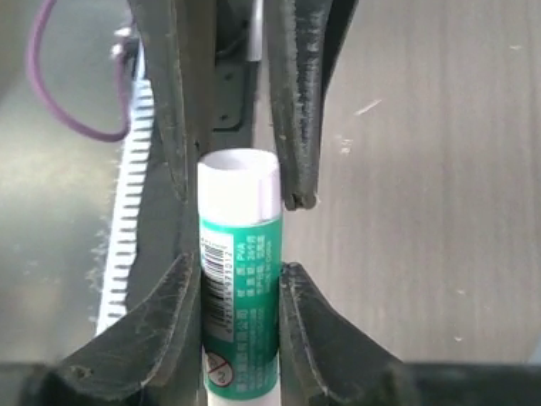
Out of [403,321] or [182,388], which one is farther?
[403,321]

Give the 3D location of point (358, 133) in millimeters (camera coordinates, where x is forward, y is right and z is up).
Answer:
(471, 73, 58)

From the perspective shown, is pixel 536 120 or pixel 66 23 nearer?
pixel 536 120

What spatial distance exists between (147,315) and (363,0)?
1.511 feet

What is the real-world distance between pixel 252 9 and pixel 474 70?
20.7 cm

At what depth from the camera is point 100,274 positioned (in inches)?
19.71

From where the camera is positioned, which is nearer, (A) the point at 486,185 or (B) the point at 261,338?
(B) the point at 261,338

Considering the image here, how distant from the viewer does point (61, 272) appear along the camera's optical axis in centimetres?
51.2

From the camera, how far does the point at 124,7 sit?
578 mm

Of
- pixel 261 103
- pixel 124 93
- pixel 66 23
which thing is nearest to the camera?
pixel 261 103

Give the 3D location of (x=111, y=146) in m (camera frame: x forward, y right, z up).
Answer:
(0.535, -0.153, 0.055)

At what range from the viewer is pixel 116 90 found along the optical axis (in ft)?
1.808

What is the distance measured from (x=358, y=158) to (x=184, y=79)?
364 millimetres

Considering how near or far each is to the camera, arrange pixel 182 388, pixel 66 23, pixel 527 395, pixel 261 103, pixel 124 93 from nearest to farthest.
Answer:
1. pixel 527 395
2. pixel 182 388
3. pixel 261 103
4. pixel 124 93
5. pixel 66 23

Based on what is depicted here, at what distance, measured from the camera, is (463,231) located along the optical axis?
42.7 cm

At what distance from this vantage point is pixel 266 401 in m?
0.144

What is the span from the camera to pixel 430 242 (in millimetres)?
431

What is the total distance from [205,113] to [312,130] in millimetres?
24

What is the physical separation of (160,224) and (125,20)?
0.227 metres

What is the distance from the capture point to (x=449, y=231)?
1.409 ft

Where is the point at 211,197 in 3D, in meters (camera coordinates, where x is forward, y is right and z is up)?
(0.124, -0.013, 0.001)

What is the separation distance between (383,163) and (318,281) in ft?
0.360

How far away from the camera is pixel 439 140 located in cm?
45.0
